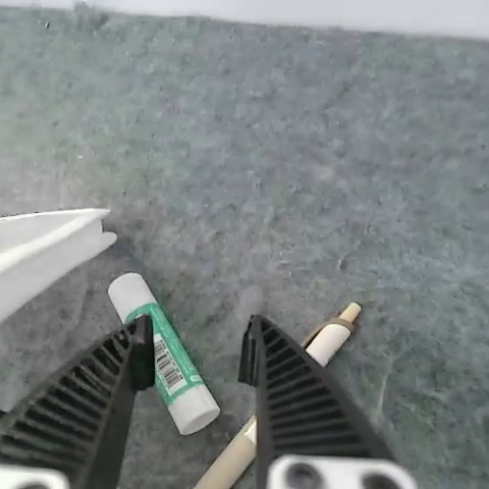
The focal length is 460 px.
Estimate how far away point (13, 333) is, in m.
0.254
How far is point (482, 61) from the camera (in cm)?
26.0
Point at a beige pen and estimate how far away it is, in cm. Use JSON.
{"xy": [322, 343], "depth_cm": 20.8}
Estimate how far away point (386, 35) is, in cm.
28.6
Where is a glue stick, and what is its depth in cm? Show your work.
Location: (171, 382)
Opposite edges: (122, 275), (203, 427)
Size in the image = sqrt((203 - 122)^2 + (427 - 275)^2) = 172 px
Real size ≈ 8.7 cm
Depth = focal length * real size / size in the image = 460 * 8.7 / 172 = 23.3 cm
